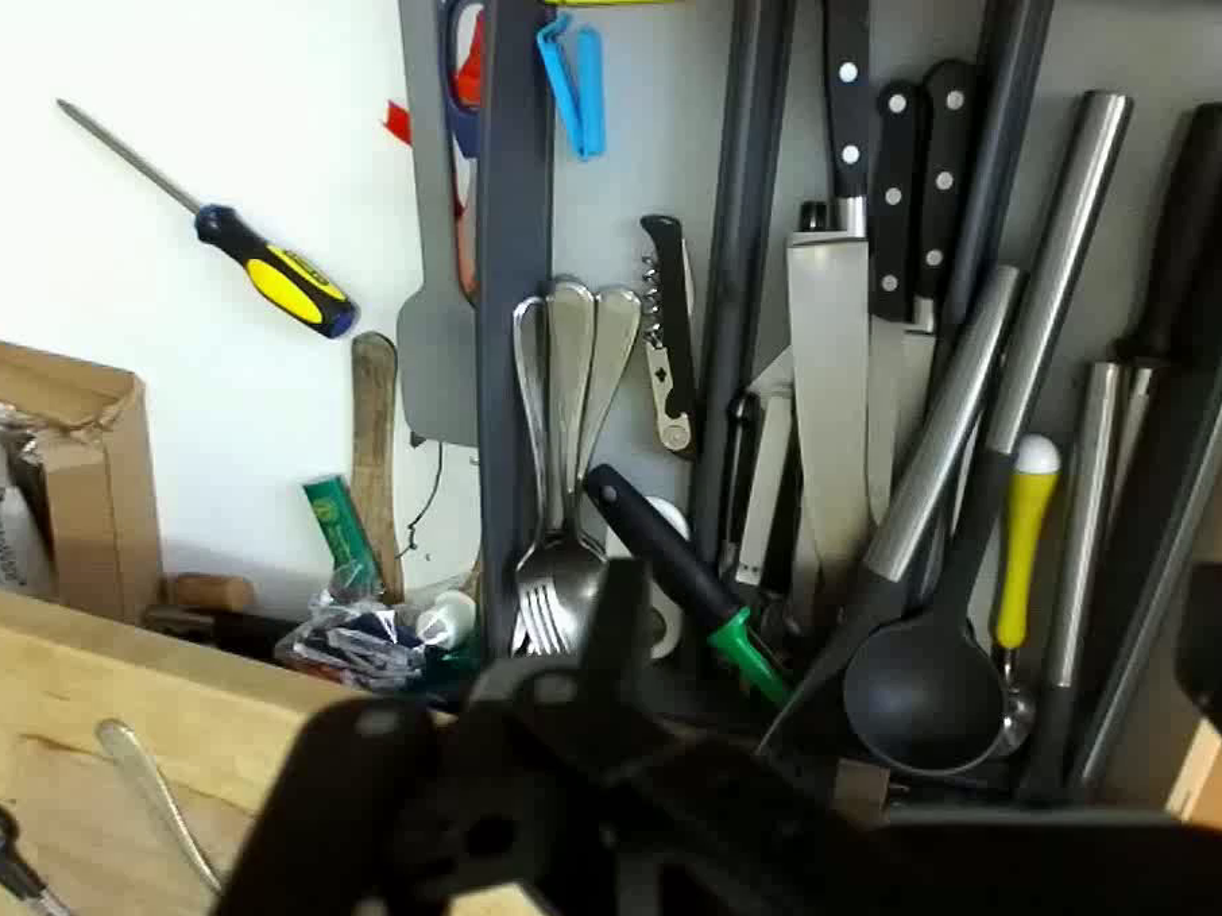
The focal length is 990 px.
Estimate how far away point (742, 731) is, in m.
0.537
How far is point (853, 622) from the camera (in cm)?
50.2
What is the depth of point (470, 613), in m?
0.589
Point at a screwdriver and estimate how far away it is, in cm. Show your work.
Pixel: (301, 292)
Endpoints: (64, 112), (350, 327)
Size in pixels = sqrt((350 - 64)^2 + (327 - 112)^2) = 358 px
Actual size: about 19.7 cm
Distance = focal length * actual size / size in pixels = 990 * 19.7 / 358 = 54.5 cm
